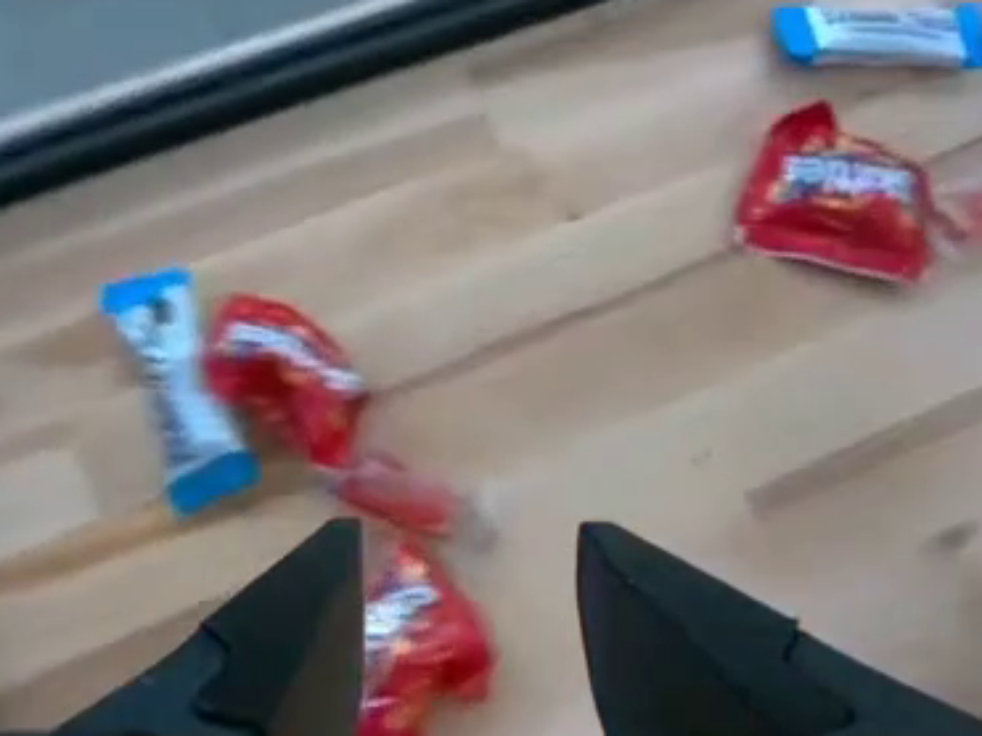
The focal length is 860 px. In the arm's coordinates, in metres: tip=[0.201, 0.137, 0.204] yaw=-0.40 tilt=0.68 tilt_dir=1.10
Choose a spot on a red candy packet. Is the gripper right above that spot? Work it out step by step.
Red candy packet: at (427, 639)
Where the gripper would land: (398, 648)
Offset right in the picture ~ 0.010 m
Offset up in the picture ~ 0.003 m
Picture right, in the arm's axes = (cos(yaw), sin(yaw)) = (cos(-0.40), sin(-0.40)) = (0.921, -0.389)
Picture up, in the arm's axes = (-sin(yaw), cos(yaw)) = (0.389, 0.921)
Move = offset right * picture right + offset up * picture up = 0.010 * (0.921, -0.389) + 0.003 * (0.389, 0.921) = (0.010, -0.001) m
Goal = tip + move = (0.201, 0.137) + (0.010, -0.001) = (0.211, 0.136) m
Distance to move = sqrt(0.010**2 + (-0.001)**2) = 0.010 m
Lined up (within 0.02 m)? 0.010 < 0.02, so yes
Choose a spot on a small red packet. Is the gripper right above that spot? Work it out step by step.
Small red packet: at (840, 213)
Where the gripper would land: (398, 648)
Offset right in the picture ~ 0.182 m
Offset up in the picture ~ 0.175 m
Picture right, in the arm's axes = (cos(yaw), sin(yaw)) = (cos(-0.40), sin(-0.40)) = (0.921, -0.389)
Picture up, in the arm's axes = (-sin(yaw), cos(yaw)) = (0.389, 0.921)
Move = offset right * picture right + offset up * picture up = 0.182 * (0.921, -0.389) + 0.175 * (0.389, 0.921) = (0.236, 0.090) m
Goal = tip + move = (0.201, 0.137) + (0.236, 0.090) = (0.437, 0.227) m
Distance to move = sqrt(0.236**2 + 0.090**2) = 0.253 m
Lined up (within 0.02 m)? 0.253 >= 0.02, so no
